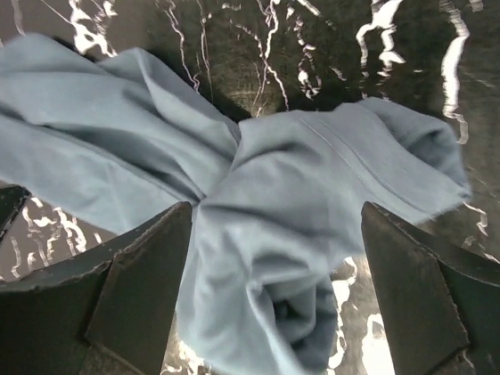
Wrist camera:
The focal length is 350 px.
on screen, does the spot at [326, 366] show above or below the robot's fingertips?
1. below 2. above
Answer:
1
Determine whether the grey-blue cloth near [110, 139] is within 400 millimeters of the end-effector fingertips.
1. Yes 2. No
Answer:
1
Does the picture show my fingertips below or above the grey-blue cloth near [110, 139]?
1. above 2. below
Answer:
2
